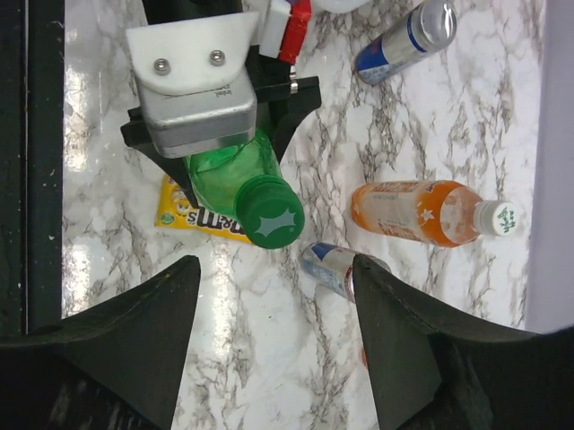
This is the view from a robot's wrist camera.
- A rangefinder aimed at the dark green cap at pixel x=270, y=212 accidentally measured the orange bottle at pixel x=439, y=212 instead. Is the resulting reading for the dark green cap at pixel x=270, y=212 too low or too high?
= too high
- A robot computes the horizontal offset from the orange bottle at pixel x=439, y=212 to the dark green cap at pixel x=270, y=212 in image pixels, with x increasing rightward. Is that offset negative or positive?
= negative
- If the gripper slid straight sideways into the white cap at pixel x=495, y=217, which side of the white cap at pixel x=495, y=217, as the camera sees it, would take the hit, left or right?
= left
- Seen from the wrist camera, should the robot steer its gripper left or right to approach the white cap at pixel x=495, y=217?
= right
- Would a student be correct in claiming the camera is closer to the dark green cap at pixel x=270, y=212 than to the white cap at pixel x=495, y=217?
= yes
